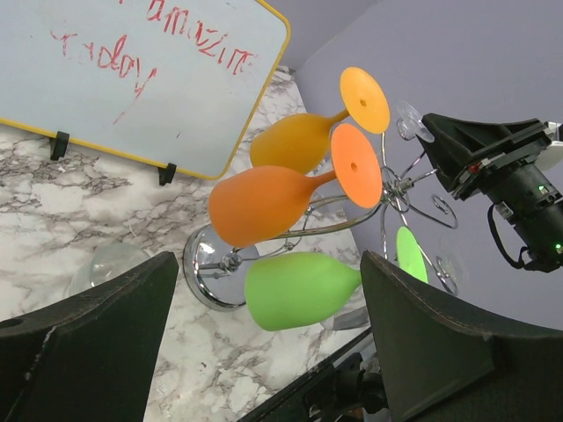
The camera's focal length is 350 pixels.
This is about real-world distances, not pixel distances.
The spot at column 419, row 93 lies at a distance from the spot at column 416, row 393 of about 84 centimetres.
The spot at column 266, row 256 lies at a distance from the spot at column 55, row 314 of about 55 centimetres.
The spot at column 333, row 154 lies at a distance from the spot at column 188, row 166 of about 34 centimetres.
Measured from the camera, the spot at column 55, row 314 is 8 centimetres away.
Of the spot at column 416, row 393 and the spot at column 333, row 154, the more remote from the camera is the spot at column 333, row 154.
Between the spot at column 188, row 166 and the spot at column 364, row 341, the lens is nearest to the spot at column 188, row 166.
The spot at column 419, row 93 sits 81 centimetres from the camera.
